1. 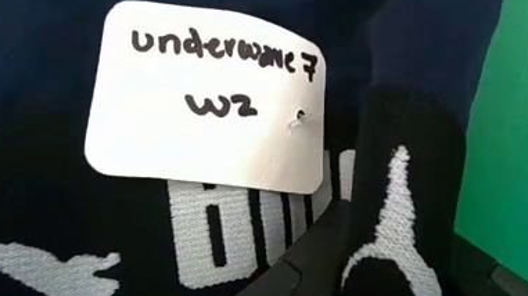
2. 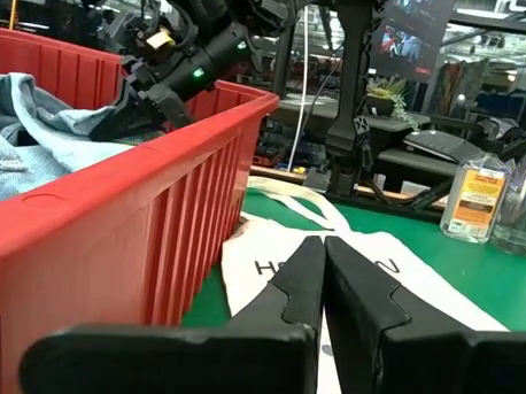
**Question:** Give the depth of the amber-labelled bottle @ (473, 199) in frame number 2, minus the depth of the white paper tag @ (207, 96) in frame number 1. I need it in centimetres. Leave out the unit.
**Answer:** 55.0

